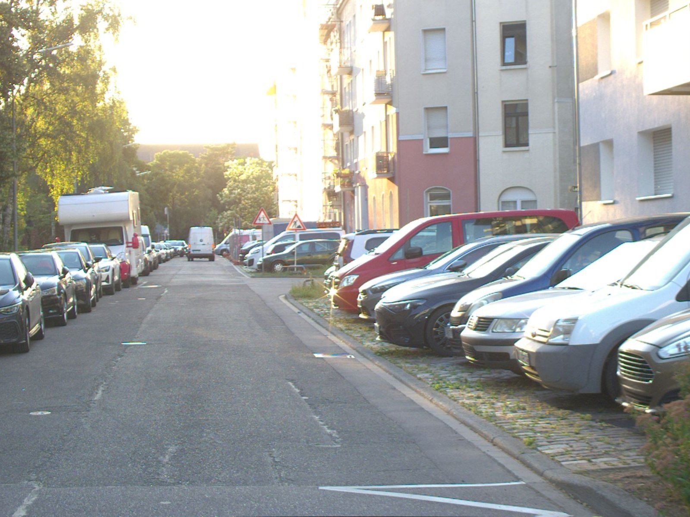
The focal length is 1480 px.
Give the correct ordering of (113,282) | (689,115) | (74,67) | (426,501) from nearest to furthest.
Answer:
(426,501) < (689,115) < (113,282) < (74,67)

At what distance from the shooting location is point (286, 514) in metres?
8.71

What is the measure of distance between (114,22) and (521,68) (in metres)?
17.5

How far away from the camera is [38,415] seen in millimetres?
13676

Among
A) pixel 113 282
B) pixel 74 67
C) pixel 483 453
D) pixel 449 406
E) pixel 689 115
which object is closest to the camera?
pixel 483 453

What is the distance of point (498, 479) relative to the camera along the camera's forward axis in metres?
10.0

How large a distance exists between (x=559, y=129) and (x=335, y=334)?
40.1 m

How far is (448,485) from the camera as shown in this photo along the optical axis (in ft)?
32.4

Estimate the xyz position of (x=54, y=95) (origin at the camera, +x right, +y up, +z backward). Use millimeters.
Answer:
(-11691, 6529, -59509)

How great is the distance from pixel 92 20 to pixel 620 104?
34.1 m

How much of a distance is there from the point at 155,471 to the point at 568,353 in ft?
13.2

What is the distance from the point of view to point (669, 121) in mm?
28973

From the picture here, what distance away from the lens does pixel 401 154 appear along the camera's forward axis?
67235 mm

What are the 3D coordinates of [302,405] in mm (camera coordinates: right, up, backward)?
(-423, -1442, -14621)

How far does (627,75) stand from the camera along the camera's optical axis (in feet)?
104

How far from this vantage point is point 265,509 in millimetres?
8857

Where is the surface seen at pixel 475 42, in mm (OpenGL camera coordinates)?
(5737, 9447, -64854)

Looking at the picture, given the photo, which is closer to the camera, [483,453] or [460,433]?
[483,453]

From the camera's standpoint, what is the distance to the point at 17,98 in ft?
179

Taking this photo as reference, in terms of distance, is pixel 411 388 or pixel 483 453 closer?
pixel 483 453

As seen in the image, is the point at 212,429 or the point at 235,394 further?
the point at 235,394

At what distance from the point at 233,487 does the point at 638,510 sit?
9.47 ft

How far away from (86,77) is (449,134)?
52.9 feet
